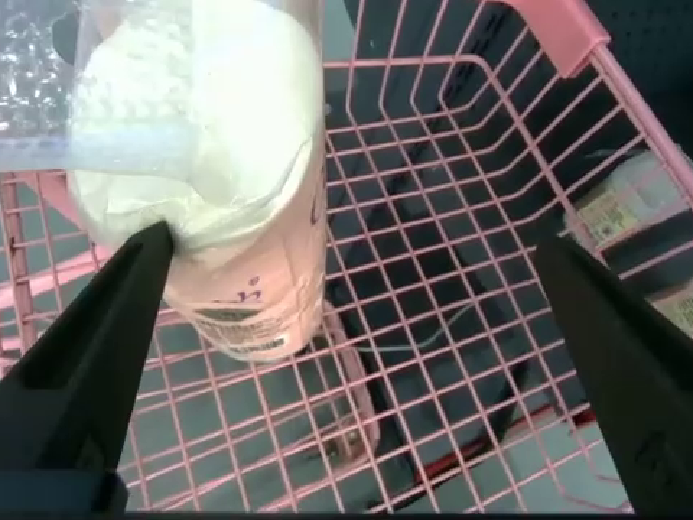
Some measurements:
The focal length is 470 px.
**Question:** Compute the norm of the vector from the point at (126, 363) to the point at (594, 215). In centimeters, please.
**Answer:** Roughly 45.9 cm.

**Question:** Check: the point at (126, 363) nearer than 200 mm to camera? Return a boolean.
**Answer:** True

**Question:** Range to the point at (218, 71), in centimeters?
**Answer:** 12.3 cm or so.

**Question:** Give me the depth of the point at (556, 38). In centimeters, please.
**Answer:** 28.5 cm from the camera.

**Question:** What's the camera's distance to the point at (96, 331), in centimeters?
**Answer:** Around 9.4 cm.

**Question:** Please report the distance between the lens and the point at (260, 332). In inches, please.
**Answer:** Its depth is about 8.0 in.

